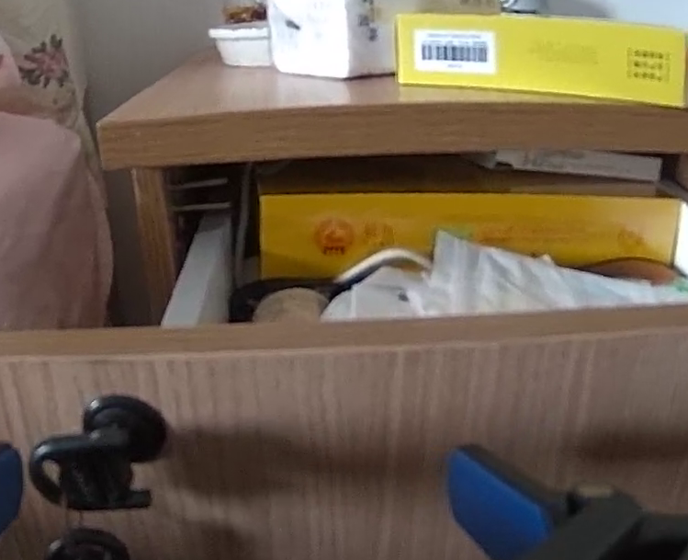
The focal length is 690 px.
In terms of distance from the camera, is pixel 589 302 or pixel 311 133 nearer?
pixel 311 133

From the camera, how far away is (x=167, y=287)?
0.364 meters

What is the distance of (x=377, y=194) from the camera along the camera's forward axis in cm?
37.3

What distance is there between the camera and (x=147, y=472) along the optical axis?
179mm

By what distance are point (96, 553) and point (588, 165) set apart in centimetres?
37.0

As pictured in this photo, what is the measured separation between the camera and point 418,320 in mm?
177

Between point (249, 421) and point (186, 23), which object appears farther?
point (186, 23)

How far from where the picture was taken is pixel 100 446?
0.152 meters

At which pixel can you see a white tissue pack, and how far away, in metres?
(332, 32), 0.386 metres

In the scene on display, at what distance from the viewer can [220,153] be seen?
12.63 inches

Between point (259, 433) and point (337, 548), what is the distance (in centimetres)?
4.9

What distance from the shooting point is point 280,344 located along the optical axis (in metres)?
0.168

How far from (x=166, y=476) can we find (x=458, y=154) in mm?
310

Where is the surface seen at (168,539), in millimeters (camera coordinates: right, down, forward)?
(-51, 78, 189)

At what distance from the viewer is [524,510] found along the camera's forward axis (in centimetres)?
10.6

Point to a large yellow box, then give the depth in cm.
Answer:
(461, 230), 38.8 cm

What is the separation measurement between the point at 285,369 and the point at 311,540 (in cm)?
6.1

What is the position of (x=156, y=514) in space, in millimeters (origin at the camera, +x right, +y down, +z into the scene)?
(-53, 69, 185)

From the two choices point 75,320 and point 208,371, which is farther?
point 75,320
